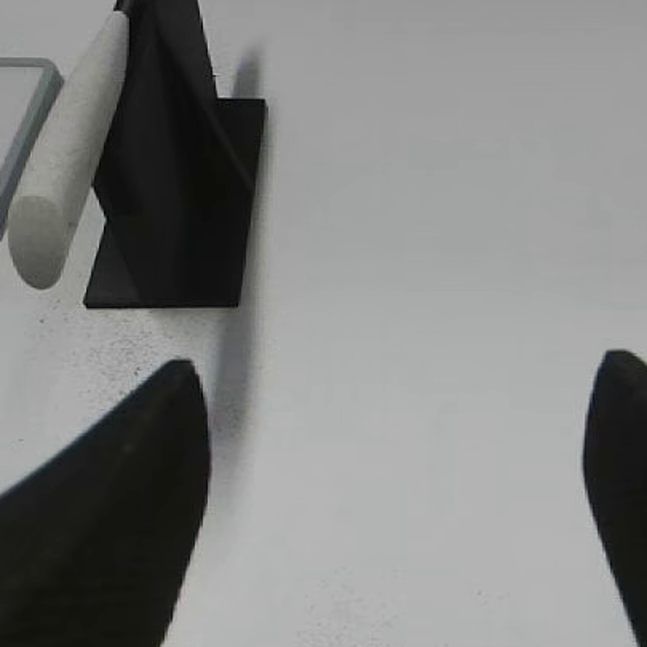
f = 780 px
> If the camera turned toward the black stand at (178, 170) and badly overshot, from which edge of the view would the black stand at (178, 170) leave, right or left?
Right.
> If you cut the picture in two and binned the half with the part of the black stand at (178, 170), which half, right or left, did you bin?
Left.
